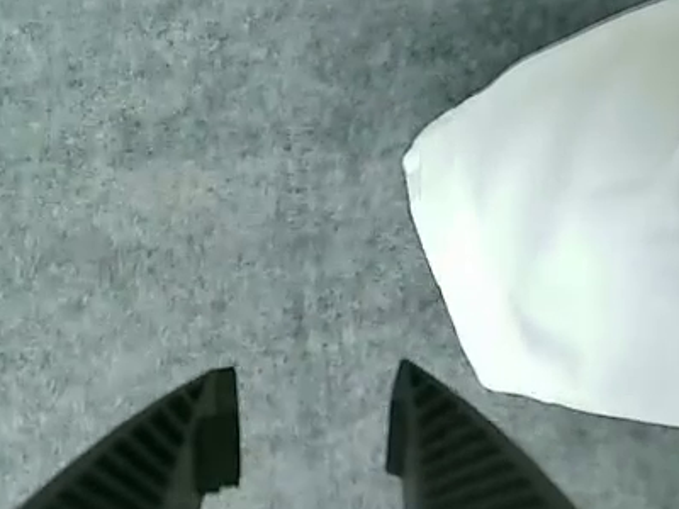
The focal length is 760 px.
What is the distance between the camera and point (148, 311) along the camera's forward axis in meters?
0.26

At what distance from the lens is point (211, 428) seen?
4.66 inches

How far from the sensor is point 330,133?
25.2 cm

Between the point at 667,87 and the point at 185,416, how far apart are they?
193 mm

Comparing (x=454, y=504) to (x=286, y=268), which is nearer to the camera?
(x=454, y=504)

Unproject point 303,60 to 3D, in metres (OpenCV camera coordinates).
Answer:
(-0.012, -0.064, 0.251)

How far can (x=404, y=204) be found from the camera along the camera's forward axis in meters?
0.25

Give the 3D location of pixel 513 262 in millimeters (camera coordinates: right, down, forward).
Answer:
(56, 2, 251)

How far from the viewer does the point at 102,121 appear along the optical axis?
258 millimetres

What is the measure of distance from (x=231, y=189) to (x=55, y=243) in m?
0.07

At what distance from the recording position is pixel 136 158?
0.26 meters

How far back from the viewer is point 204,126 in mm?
255

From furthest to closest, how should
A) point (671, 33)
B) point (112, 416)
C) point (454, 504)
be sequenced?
point (112, 416)
point (671, 33)
point (454, 504)

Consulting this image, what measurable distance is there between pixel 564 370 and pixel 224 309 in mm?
113

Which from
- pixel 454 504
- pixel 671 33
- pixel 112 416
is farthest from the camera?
pixel 112 416

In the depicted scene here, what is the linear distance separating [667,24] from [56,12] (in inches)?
7.74

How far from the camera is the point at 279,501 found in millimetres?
266

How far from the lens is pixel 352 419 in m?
0.26

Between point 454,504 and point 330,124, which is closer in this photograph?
point 454,504

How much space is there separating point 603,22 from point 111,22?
0.16 meters

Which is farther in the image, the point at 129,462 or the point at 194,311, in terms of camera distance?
the point at 194,311

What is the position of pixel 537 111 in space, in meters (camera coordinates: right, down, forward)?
(0.062, -0.045, 0.247)

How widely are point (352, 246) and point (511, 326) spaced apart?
0.189ft
